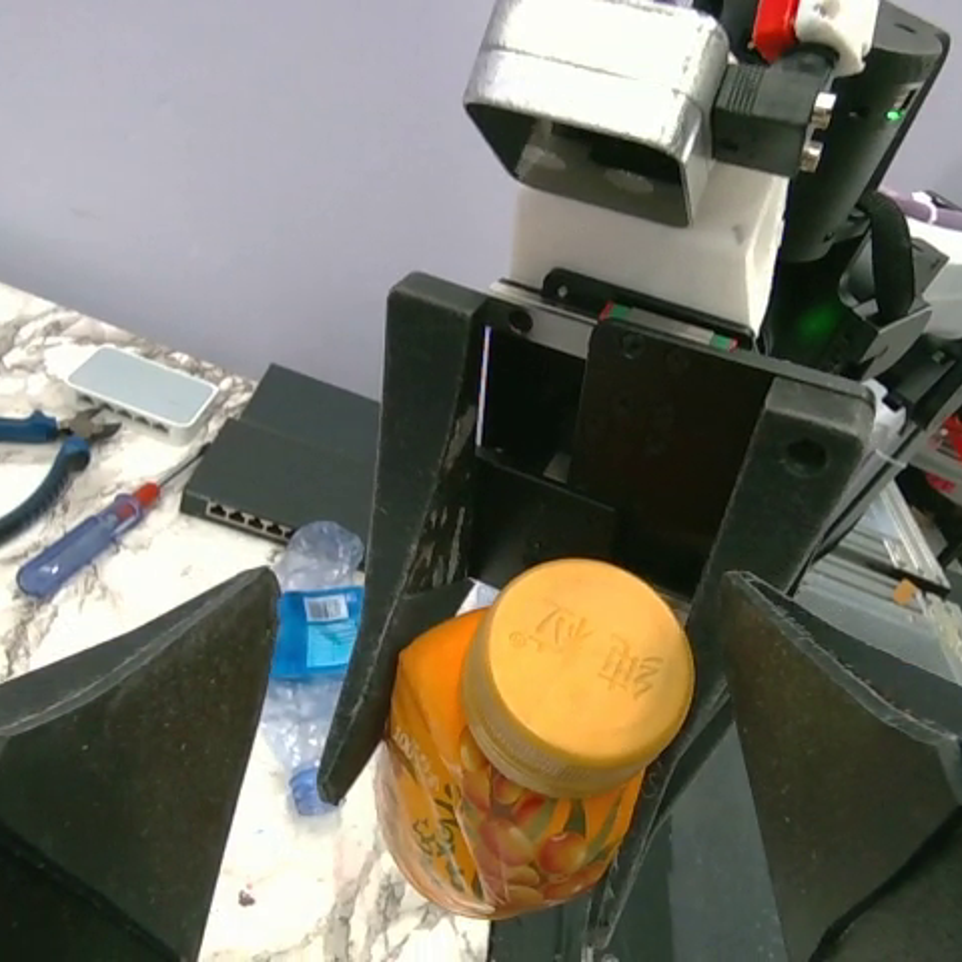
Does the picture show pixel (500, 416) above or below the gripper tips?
above
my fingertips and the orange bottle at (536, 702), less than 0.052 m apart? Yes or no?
yes
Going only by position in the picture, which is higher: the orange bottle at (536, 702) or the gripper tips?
the gripper tips
